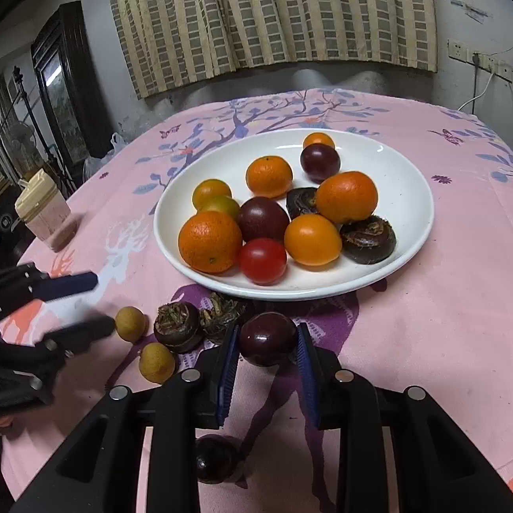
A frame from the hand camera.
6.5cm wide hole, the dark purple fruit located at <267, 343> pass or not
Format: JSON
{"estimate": true}
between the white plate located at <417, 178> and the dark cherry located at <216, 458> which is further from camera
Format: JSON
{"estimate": "white plate"}
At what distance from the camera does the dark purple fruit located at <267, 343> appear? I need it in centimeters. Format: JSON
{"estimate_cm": 10.8}
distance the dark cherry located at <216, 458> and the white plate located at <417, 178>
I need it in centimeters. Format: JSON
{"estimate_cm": 26.2}
